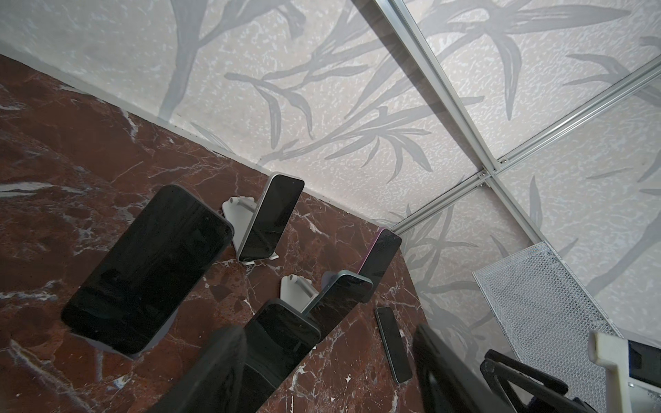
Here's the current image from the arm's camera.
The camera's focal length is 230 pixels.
The camera is separated from the spot at pixel x=370, y=76 by 47.0 cm.
The extra depth of the spot at pixel x=539, y=361 over the spot at pixel x=390, y=52 is 9.8 cm.
Weighing the spot at pixel x=215, y=222 against the spot at pixel x=124, y=93 for camera distance, the nearer is the spot at pixel x=215, y=222.
Of the spot at pixel x=346, y=211 and the spot at pixel x=242, y=289, the shallower in depth is the spot at pixel x=242, y=289.
